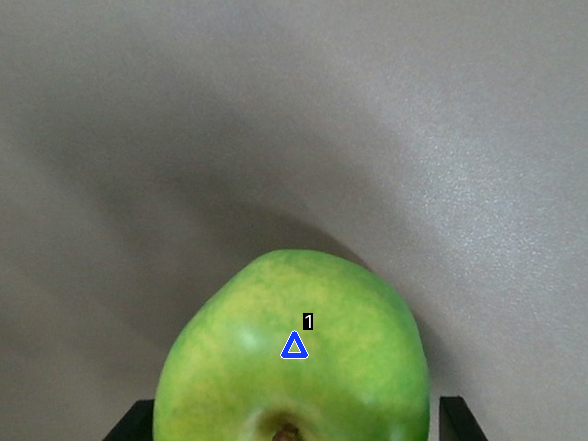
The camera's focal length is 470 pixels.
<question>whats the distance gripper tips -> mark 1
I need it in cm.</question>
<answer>5.6</answer>
